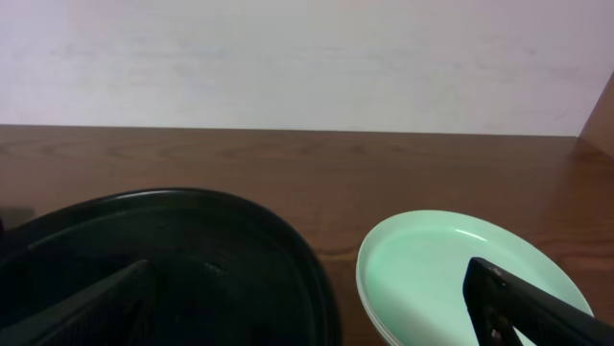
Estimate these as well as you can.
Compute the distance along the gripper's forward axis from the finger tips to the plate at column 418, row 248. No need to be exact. It's 19 cm.
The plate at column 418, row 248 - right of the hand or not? yep
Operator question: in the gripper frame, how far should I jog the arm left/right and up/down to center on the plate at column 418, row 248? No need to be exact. The gripper should go 12 cm right and 14 cm down.
